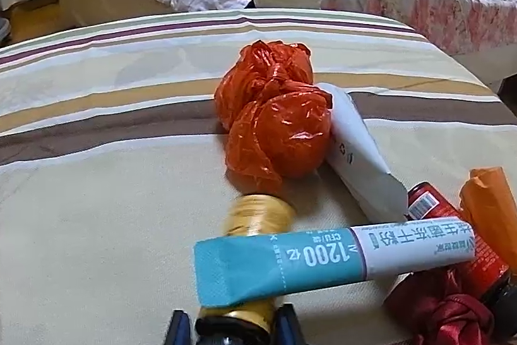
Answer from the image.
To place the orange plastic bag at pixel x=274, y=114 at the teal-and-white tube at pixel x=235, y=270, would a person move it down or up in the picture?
down
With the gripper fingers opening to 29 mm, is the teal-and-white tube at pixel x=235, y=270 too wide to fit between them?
No
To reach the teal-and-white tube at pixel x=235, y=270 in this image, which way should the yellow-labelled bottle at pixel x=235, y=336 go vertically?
up
